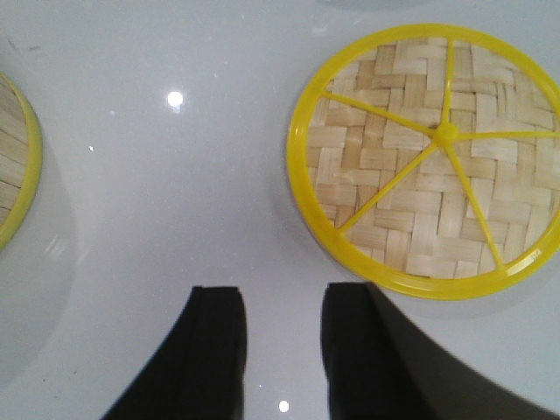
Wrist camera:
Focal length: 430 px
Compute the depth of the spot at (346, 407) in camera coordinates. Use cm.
7.3 centimetres
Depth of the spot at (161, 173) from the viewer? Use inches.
14.0 inches
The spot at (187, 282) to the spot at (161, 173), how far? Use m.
0.092 metres
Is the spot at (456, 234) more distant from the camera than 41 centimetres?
no
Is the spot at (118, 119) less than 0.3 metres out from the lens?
no
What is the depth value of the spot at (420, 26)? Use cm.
35.5 centimetres
